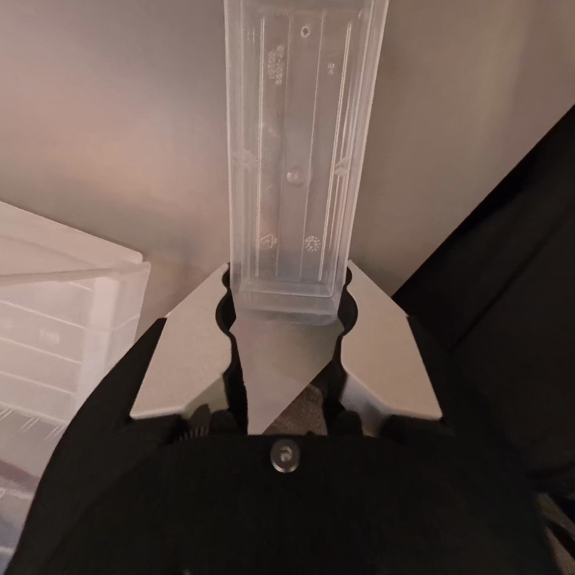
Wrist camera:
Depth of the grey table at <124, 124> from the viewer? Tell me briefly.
It's roughly 14.6 centimeters from the lens.

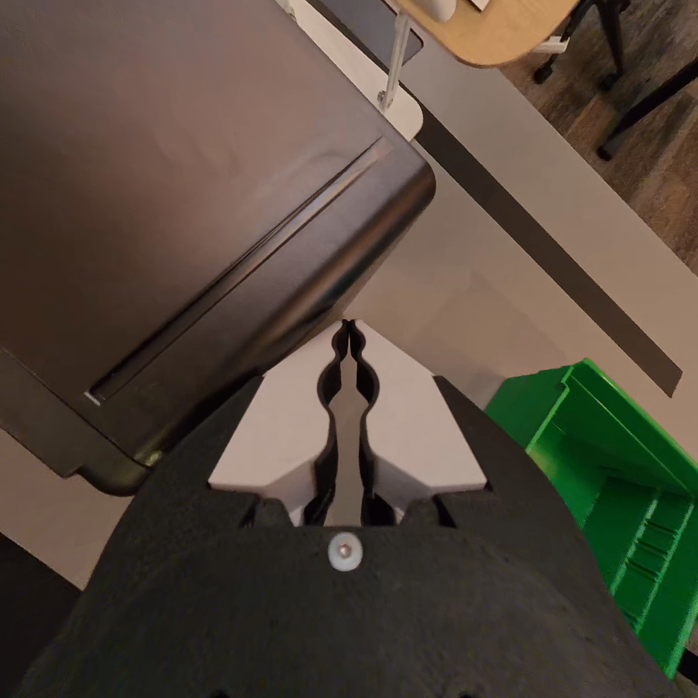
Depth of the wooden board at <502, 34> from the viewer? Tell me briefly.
It's roughly 19.4 centimeters from the lens.

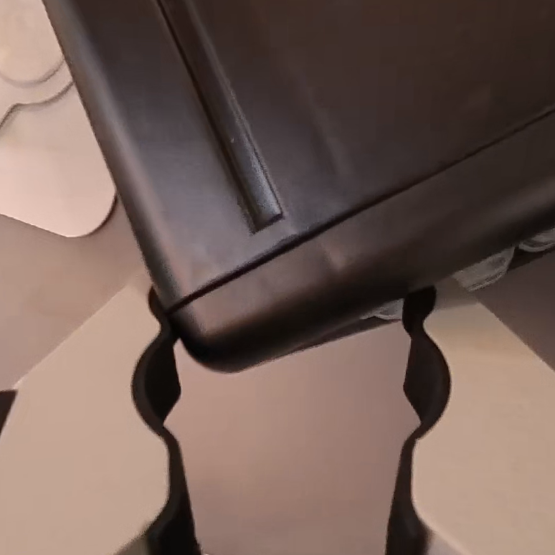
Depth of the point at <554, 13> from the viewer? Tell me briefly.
It's roughly 8.9 centimeters from the lens.

